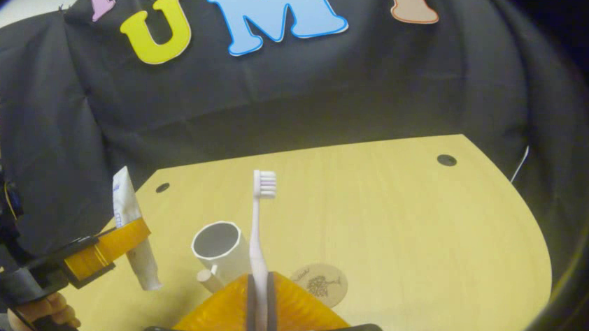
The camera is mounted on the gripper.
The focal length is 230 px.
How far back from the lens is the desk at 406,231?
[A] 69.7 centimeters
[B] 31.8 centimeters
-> B
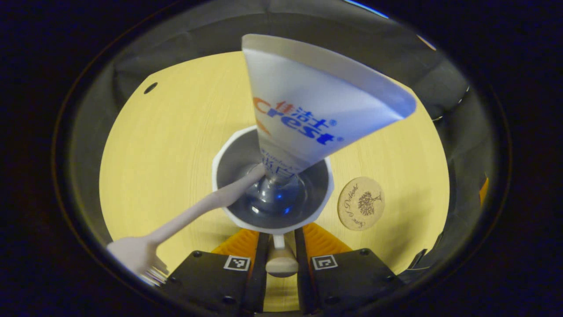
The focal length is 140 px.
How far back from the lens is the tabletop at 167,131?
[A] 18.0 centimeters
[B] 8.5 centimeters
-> A
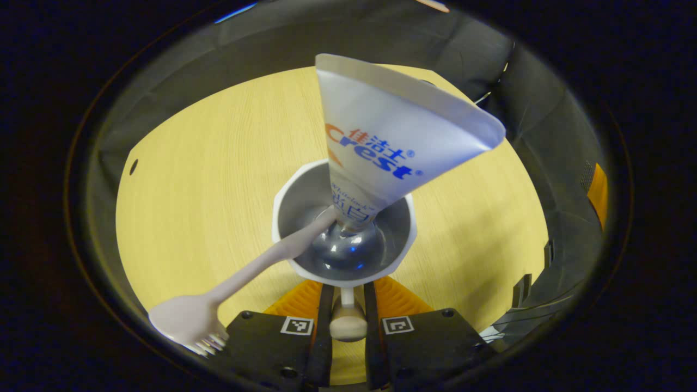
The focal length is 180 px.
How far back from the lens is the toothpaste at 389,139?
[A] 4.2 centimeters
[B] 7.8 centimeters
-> A
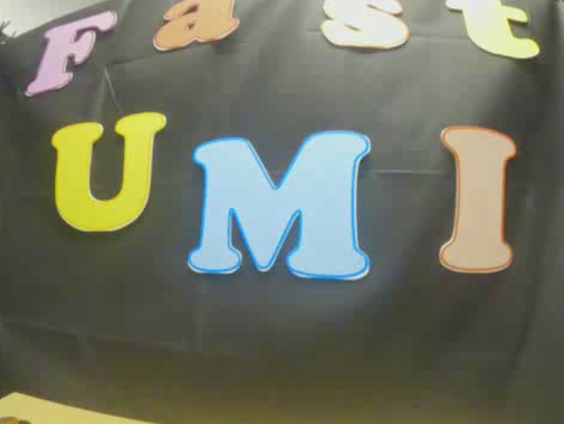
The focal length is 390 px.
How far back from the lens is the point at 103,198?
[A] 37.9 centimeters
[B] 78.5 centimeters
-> B
